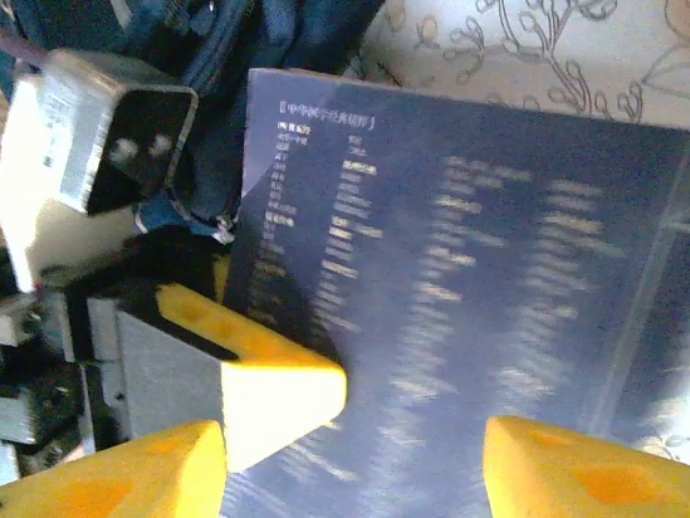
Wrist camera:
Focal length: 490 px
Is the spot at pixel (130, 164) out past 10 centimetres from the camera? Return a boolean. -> true
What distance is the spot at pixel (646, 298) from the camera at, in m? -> 0.109
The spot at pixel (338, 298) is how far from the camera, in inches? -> 6.0
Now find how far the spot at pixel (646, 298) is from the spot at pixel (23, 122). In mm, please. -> 170
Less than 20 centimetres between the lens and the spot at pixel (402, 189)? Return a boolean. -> true
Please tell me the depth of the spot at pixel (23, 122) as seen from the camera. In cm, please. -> 14.0
